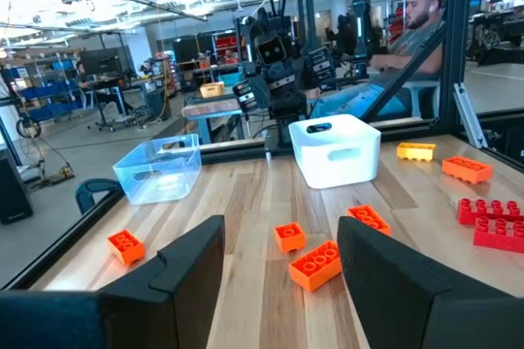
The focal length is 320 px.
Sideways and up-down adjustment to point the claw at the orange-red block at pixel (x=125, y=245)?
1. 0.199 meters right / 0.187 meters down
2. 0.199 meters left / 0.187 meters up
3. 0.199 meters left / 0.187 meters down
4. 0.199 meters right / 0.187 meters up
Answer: 3.
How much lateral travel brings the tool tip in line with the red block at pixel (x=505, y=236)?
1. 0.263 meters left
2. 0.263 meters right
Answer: 2.
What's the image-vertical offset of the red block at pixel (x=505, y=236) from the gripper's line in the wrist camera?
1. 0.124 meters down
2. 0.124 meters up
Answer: 1.
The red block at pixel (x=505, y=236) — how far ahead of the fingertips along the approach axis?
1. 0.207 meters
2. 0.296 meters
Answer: 1.
